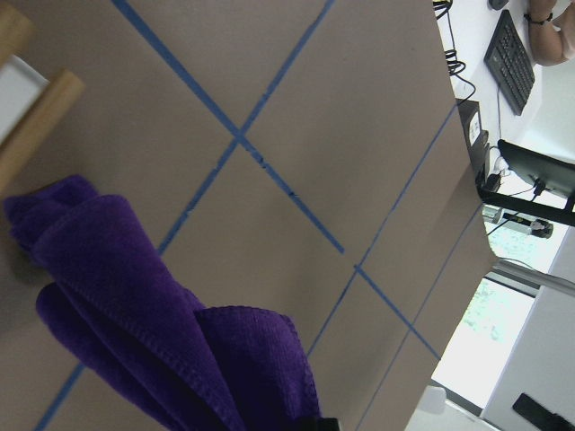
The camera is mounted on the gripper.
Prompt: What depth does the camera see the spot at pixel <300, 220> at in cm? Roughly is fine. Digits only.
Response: 60

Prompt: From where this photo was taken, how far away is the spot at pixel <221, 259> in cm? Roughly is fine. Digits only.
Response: 51

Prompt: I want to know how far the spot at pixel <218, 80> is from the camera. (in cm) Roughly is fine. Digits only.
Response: 43

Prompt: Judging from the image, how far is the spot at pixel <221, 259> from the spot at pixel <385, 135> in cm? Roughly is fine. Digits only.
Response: 36

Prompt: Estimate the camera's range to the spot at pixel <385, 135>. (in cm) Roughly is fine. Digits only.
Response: 70

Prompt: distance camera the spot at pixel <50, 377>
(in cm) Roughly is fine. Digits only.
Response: 40

